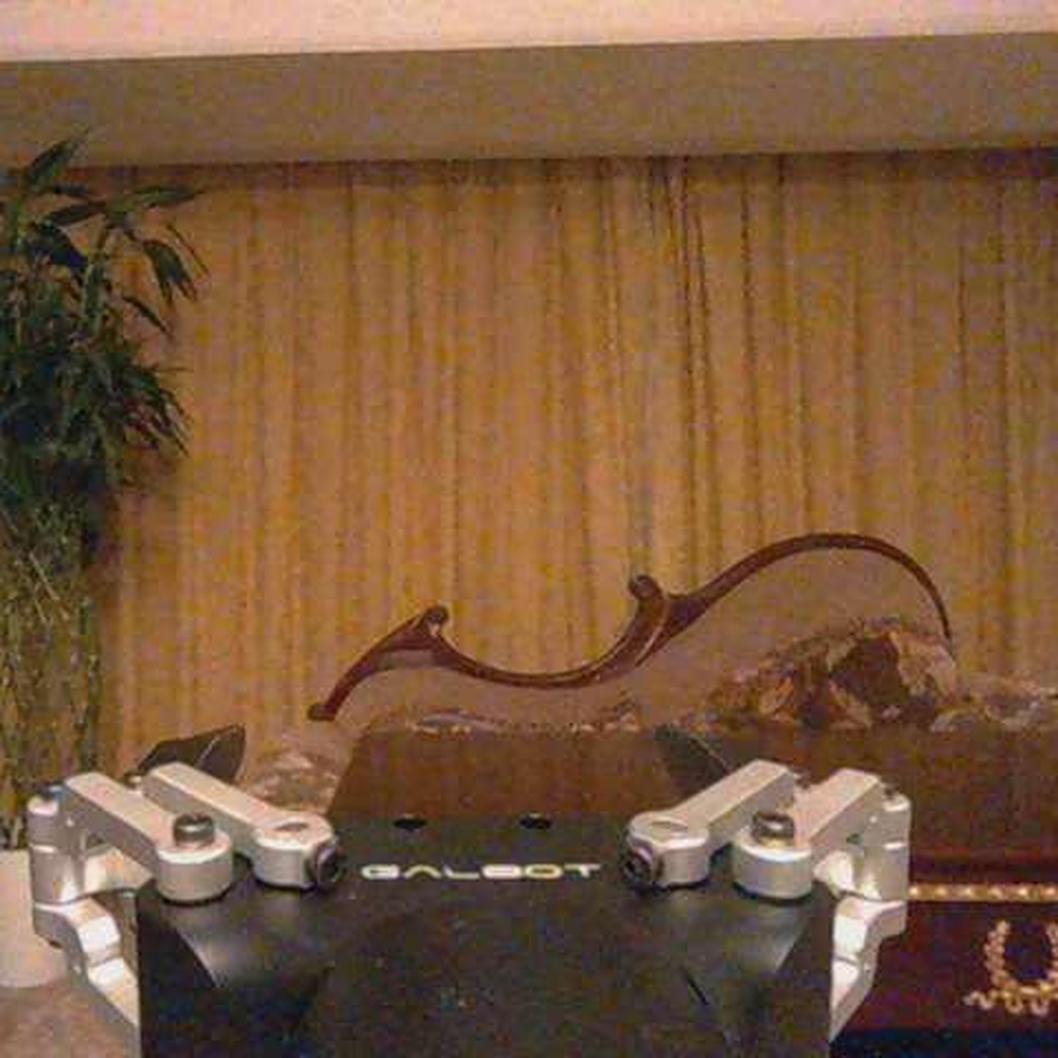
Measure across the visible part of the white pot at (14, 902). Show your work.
Real span ~ 35.2 cm
Endpoints: (6, 850), (27, 986)
Apparent span = sqrt((27 - 6)**2 + (986 - 850)**2) = 138 px
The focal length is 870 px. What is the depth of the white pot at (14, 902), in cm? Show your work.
Depth = focal length * real span / apparent span = 870 * 35.2 / 138 = 221.9 cm
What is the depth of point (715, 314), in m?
2.88
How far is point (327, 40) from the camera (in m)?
2.11
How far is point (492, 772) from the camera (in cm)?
98.1
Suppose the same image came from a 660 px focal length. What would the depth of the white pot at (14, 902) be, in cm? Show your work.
Depth = focal length * real span / apparent span = 660 * 35.2 / 138 = 168.3 cm
